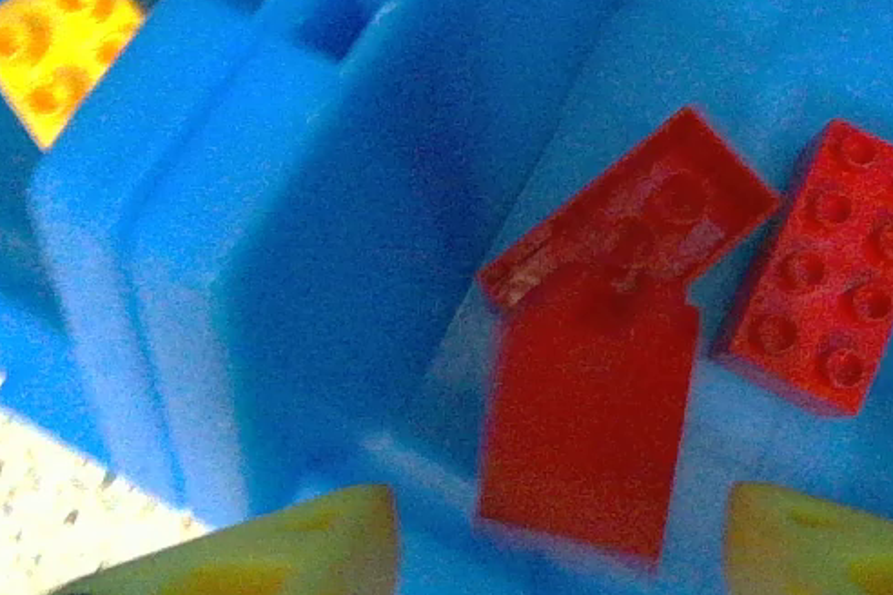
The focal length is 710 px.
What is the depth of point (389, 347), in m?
0.132
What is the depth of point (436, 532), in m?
0.119
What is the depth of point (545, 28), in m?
0.132
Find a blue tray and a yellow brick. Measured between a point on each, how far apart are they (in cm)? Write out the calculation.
Blue tray: pixel (447, 11), depth ≈ 8.5 cm
Yellow brick: pixel (51, 39), depth ≈ 14.9 cm
Gap across the image ≈ 9.4 cm
Depth gap = 14.9 - 8.5 = 6.4 cm
Straight-line distance = sqrt(gap across the image^2 + depth gap^2) = sqrt(9.4^2 + 6.4^2) = 11.4 cm
